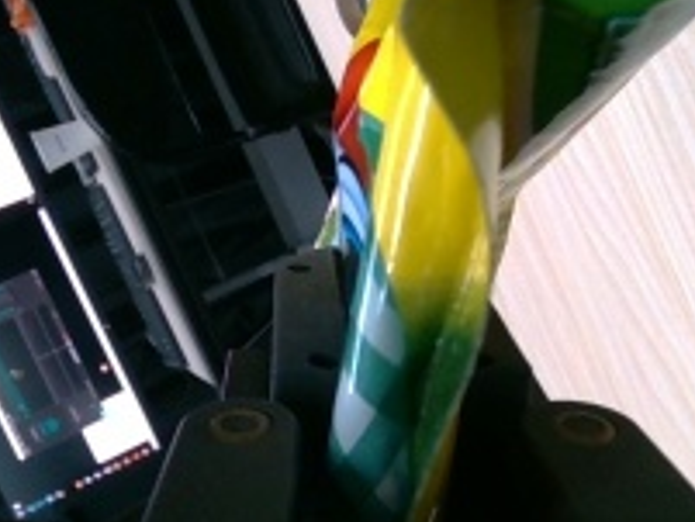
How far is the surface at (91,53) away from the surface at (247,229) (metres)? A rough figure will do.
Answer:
0.87 metres
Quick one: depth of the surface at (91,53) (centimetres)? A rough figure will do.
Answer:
122 centimetres
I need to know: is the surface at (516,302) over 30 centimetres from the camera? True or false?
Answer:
true
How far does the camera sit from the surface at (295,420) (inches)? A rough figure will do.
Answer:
3 inches
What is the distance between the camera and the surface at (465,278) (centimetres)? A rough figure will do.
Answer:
7 centimetres
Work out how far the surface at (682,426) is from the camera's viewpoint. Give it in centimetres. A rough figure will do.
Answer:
40 centimetres
